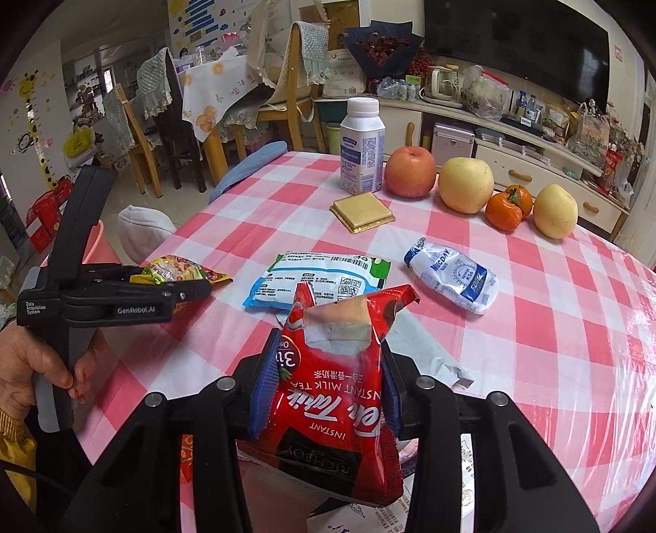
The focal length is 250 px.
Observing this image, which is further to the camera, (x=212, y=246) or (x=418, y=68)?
(x=418, y=68)

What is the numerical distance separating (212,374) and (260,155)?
0.41 meters

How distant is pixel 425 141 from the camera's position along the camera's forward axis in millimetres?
1199

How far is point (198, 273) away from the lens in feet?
0.70

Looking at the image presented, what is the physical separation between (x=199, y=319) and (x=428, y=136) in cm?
139.5

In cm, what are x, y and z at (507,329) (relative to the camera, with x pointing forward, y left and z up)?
(18.4, -16.4, -5.7)

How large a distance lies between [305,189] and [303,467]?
351mm

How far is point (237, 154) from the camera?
1549mm

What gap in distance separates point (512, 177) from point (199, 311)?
145.6 centimetres

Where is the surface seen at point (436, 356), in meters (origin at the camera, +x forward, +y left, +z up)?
(0.153, -0.074, -0.060)

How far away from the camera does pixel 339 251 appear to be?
10.48 inches

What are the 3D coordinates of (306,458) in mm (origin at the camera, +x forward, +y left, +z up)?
(72, 8, -70)

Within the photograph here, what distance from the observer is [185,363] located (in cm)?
17.8

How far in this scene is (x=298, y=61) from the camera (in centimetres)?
93.5

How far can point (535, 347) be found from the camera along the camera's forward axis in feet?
0.54

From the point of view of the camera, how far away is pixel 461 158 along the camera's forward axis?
0.28 metres

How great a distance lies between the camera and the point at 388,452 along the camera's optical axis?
73 millimetres

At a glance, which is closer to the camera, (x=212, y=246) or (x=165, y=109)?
(x=212, y=246)

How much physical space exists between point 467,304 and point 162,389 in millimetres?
267

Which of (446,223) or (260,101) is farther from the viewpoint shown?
(260,101)

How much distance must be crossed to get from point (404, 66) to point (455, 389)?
1506 mm

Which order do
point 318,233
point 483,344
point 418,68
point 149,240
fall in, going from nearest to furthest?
point 483,344 < point 318,233 < point 149,240 < point 418,68

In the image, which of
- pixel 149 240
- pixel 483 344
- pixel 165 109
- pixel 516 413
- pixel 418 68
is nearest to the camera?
pixel 516 413
